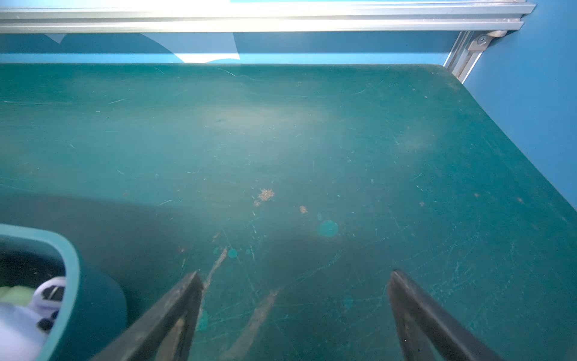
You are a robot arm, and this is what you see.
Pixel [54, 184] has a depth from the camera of 22.2 cm.
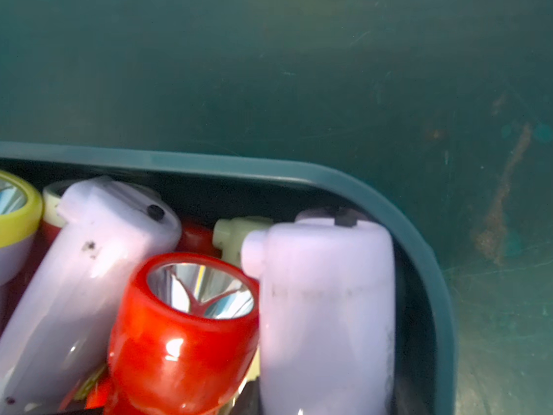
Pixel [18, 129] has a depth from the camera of 22.0 cm.
